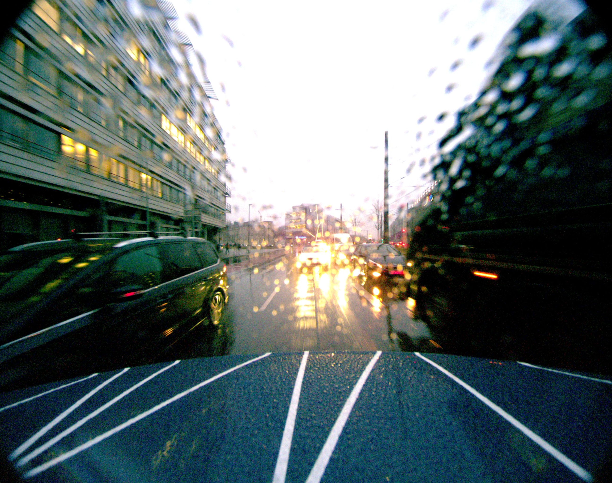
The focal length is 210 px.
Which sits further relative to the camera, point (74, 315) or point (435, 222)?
point (435, 222)

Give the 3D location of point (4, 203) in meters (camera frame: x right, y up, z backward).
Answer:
(-13.63, 1.81, -9.67)

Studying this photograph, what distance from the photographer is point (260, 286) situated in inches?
334

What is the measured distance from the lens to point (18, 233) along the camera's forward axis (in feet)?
34.0

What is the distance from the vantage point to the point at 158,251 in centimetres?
307

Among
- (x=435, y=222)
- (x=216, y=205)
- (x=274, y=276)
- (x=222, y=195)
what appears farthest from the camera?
(x=222, y=195)

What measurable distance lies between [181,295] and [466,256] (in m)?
3.71

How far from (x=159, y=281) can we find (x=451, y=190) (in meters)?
3.99

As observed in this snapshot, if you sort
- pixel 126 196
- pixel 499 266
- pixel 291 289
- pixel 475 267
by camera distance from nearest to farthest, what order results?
pixel 499 266 < pixel 475 267 < pixel 291 289 < pixel 126 196

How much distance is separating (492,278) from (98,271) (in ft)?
12.6

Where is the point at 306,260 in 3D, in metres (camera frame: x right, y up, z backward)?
(-0.04, -0.95, -12.68)

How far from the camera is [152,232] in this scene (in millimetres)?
20182

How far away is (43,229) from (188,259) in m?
14.4

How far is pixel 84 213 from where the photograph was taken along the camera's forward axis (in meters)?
13.4

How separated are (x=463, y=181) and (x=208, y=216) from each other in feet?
110

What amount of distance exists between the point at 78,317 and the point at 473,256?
3754 millimetres

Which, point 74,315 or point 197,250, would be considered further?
point 197,250

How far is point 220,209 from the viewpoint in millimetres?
36937

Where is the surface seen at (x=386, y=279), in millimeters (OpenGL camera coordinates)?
(2919, -1317, -7879)

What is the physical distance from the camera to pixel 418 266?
134 inches

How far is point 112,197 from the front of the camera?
14.2 meters

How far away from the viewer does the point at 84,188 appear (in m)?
12.2

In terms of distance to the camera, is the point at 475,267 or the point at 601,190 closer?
the point at 601,190
